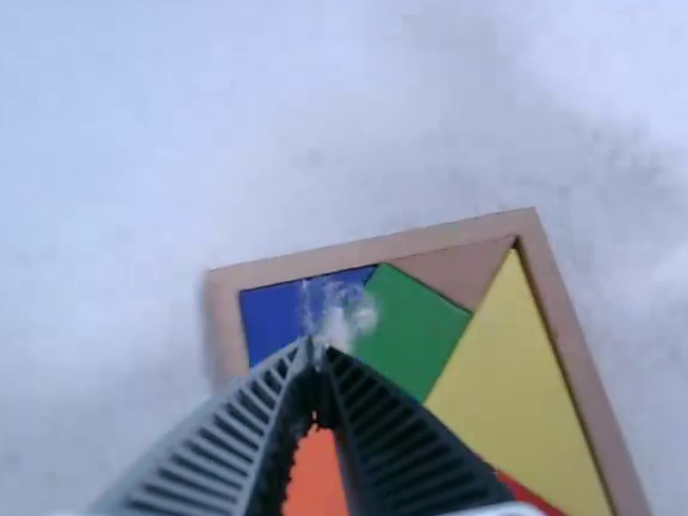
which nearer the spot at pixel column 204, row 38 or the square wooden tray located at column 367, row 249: the square wooden tray located at column 367, row 249
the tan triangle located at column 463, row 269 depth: 17.0 cm
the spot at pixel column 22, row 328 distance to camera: 17.2 cm
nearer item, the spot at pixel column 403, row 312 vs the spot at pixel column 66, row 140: the spot at pixel column 403, row 312
